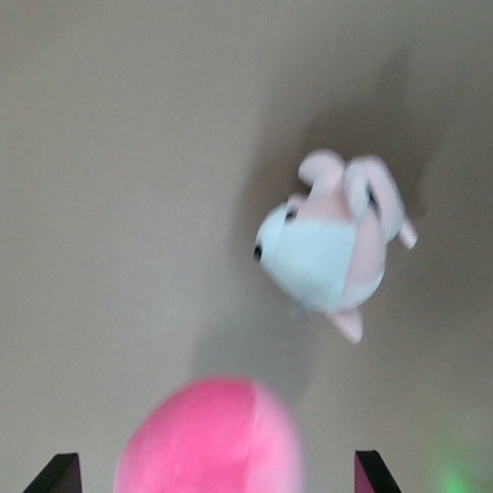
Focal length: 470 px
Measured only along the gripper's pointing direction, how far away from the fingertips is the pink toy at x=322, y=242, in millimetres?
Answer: approx. 222 millimetres
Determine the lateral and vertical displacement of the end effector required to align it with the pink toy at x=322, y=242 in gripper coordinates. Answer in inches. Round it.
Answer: right: 3 inches, up: 3 inches
